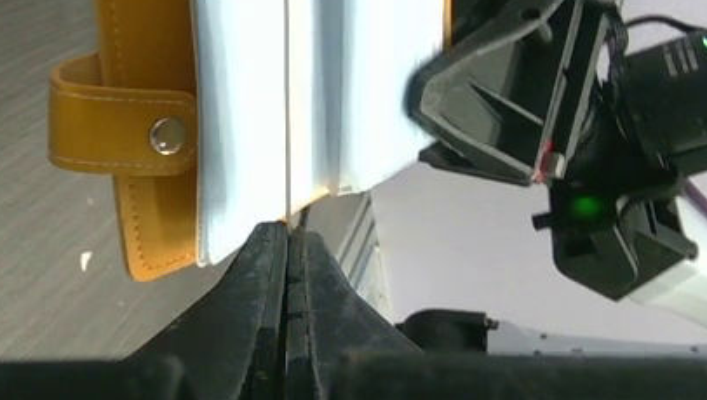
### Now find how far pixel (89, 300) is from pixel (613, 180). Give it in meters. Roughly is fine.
~0.27 m

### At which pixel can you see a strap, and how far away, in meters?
(117, 131), 0.18 m

